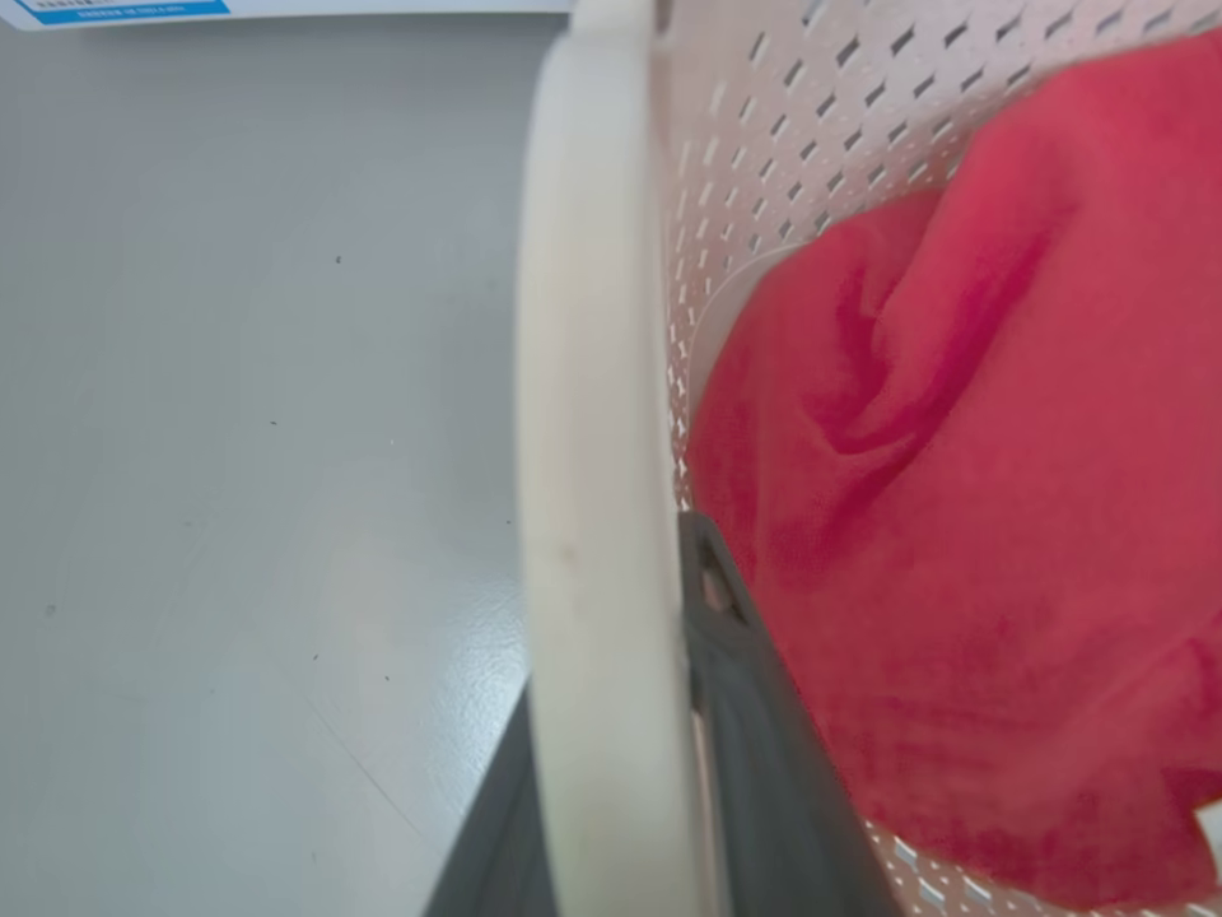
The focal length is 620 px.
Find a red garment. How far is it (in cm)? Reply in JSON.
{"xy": [1080, 447], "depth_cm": 11.9}
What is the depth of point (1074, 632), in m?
0.118
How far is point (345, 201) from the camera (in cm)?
19.3
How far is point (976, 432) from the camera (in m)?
0.124
